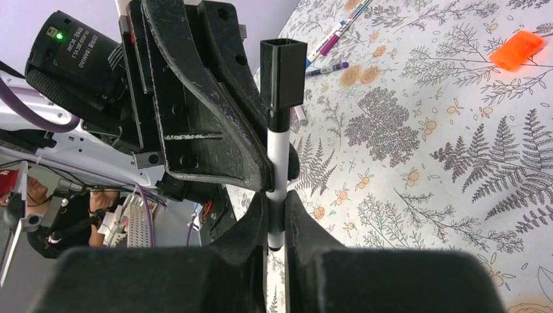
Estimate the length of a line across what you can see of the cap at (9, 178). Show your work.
Physical size ≈ 5.9 cm
Edge pixels: (9, 169), (9, 191)
Apparent size = 191 − 169 = 22 px
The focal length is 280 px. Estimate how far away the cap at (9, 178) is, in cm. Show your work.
Depth = focal length × physical size ÷ apparent size = 280 × 5.9 ÷ 22 = 75.1 cm
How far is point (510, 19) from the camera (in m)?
0.282
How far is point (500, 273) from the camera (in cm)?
21.5
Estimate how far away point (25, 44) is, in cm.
64.9
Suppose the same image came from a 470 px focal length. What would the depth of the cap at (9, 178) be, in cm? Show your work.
Depth = focal length × physical size ÷ apparent size = 470 × 5.9 ÷ 22 = 126.0 cm
